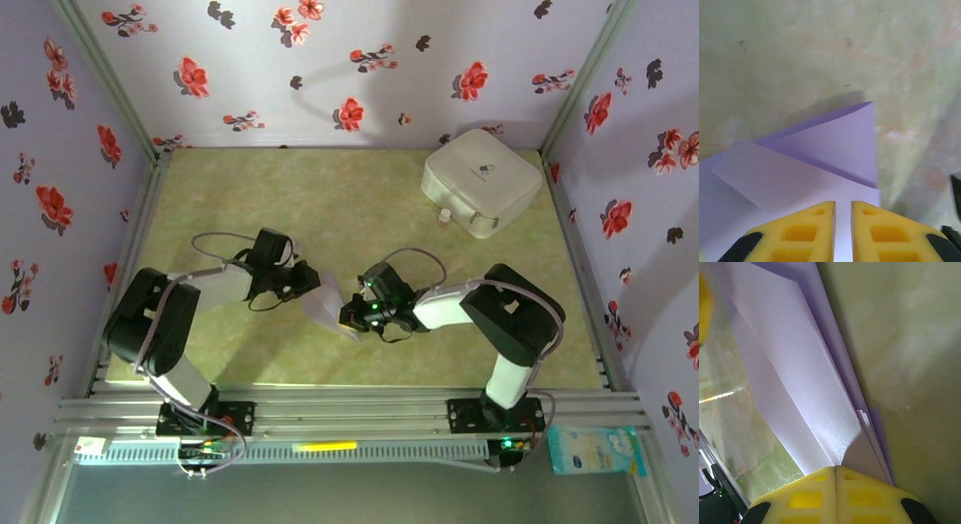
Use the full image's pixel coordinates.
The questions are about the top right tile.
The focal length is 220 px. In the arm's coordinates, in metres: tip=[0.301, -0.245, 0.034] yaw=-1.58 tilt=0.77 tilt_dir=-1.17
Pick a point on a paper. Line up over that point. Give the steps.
Paper: pixel (830, 148)
Where the gripper would land: (816, 181)
Error right in the picture ≈ 0.010 m
Error up in the picture ≈ 0.015 m
Picture right, in the arm's axes = (cos(yaw), sin(yaw)) = (cos(-1.58), sin(-1.58)) = (-0.009, -1.000)
Picture up, in the arm's axes = (-sin(yaw), cos(yaw)) = (1.000, -0.009)
Move = error right × picture right + error up × picture up = 0.010 × (-0.009, -1.000) + 0.015 × (1.000, -0.009) = (0.015, -0.010) m
Goal = tip + move = (0.301, -0.245) + (0.015, -0.010) = (0.316, -0.255) m
Distance to move = √(0.015² + (-0.010)²) = 0.018 m
Already lined up (within 0.02 m)? 0.018 < 0.02, so yes
